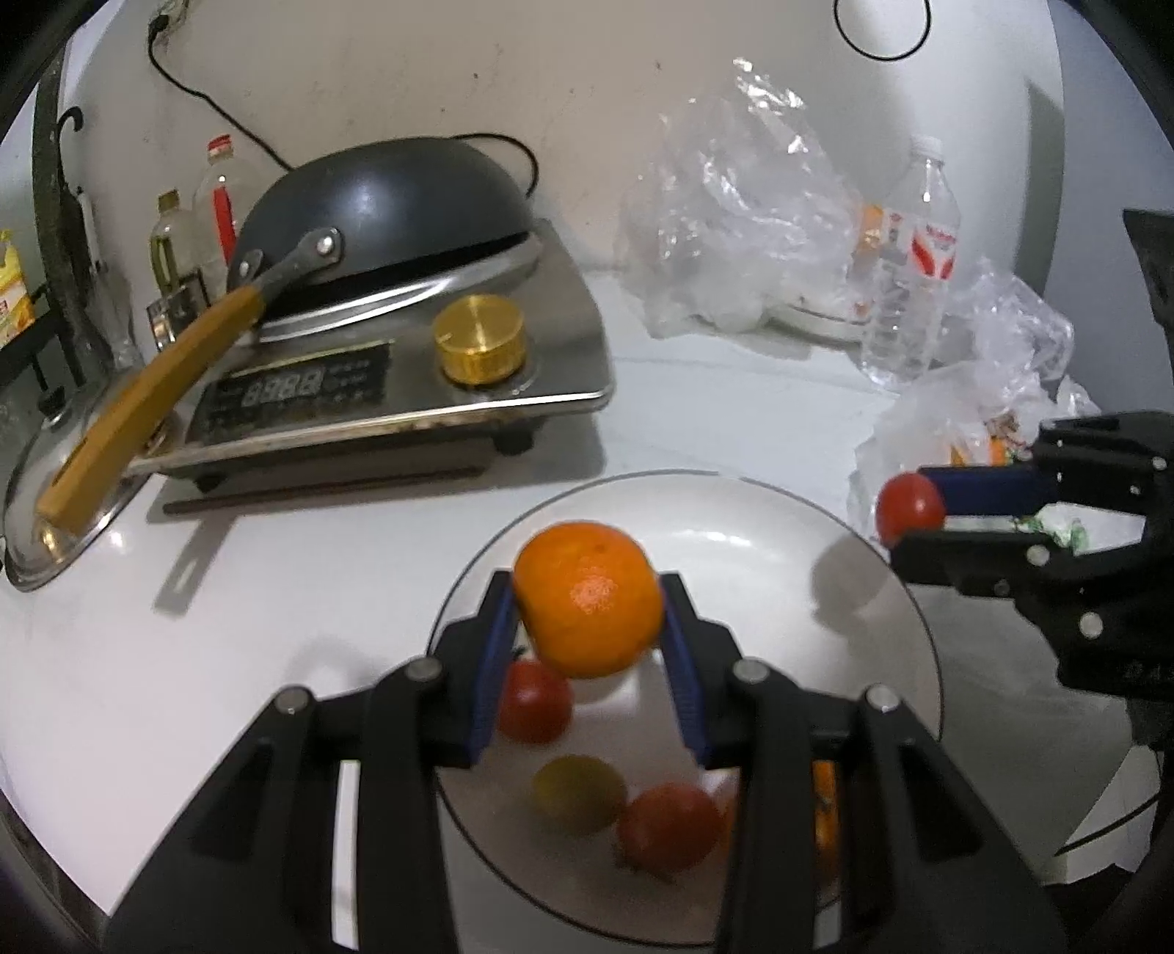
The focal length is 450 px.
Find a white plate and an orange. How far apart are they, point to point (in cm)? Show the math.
White plate: at (808, 601), depth ≈ 16.4 cm
Orange: at (585, 581), depth ≈ 9.8 cm
Offset in the image plane ≈ 9.7 cm
Depth offset = 16.4 − 9.8 = 6.6 cm
Total distance = √(offset in the image plane² + depth offset²) = √(9.7² + 6.6²) = 11.7 cm
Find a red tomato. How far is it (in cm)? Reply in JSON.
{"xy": [910, 501], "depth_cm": 11.2}
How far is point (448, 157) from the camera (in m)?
0.287
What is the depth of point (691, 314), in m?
0.381
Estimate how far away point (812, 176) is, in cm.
23.5
